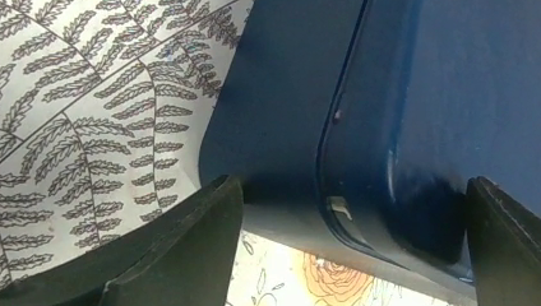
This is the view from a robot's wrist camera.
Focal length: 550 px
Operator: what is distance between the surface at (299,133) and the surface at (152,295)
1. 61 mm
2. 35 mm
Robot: 1
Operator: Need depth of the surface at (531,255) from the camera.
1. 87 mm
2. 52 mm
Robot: 1
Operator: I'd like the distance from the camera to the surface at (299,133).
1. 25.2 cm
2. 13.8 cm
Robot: 2
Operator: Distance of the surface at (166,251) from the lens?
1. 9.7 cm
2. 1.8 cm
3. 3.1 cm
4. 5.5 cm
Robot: 1
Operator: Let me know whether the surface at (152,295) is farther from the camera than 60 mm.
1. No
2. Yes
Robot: 2
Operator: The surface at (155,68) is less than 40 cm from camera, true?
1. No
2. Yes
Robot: 2
